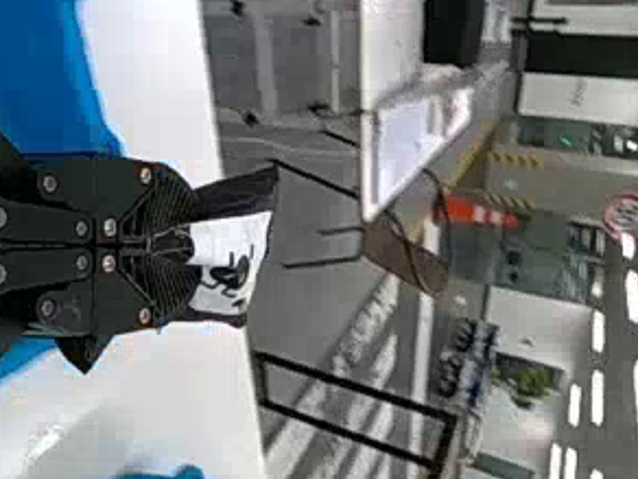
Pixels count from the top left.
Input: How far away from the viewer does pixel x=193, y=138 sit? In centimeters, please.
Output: 49.6 centimeters.
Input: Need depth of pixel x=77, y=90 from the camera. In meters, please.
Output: 0.302 meters.
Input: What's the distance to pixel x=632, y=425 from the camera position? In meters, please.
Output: 5.607 meters.
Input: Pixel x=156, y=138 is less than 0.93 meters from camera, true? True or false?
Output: True.
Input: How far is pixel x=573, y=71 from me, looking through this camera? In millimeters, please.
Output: 7756 millimeters.
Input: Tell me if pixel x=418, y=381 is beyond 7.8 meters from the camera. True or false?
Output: False.
